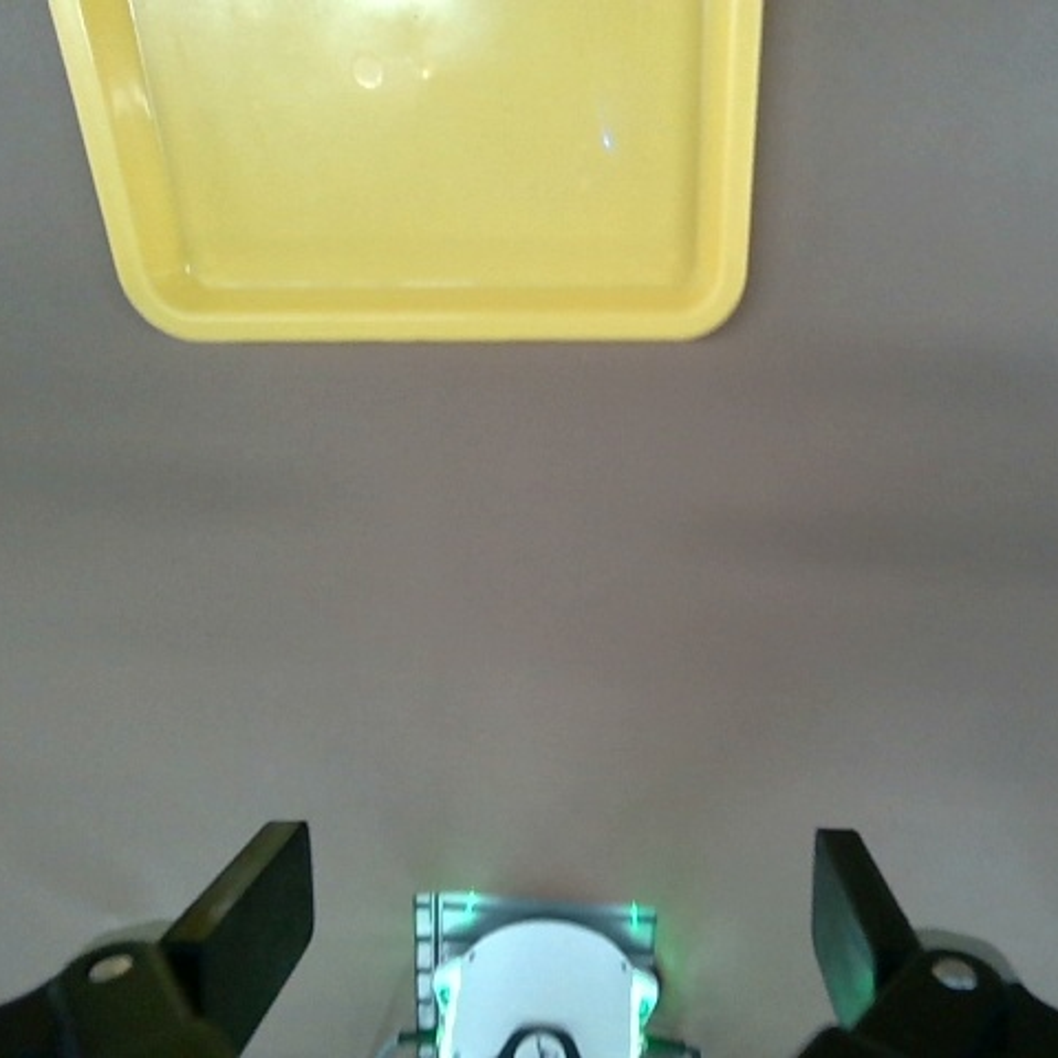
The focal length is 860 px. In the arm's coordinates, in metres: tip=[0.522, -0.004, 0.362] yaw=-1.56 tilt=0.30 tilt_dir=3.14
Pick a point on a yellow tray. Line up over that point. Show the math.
Yellow tray: pixel (413, 164)
Spot straight below the gripper: (602, 379)
Error right in the picture: about -0.098 m
Error up in the picture: about 0.118 m
Picture right, in the arm's axes = (cos(yaw), sin(yaw)) = (cos(-1.56), sin(-1.56)) = (0.011, -1.000)
Picture up, in the arm's axes = (-sin(yaw), cos(yaw)) = (1.000, 0.011)
Move = error right * picture right + error up * picture up = -0.098 * (0.011, -1.000) + 0.118 * (1.000, 0.011) = (0.117, 0.099) m
Target = tip + move = (0.522, -0.004) + (0.117, 0.099) = (0.639, 0.095) m
Length of the move = sqrt(0.117^2 + 0.099^2) = 0.153 m
Lined up before moving (within 0.02 m)? 0.153 >= 0.02, so no
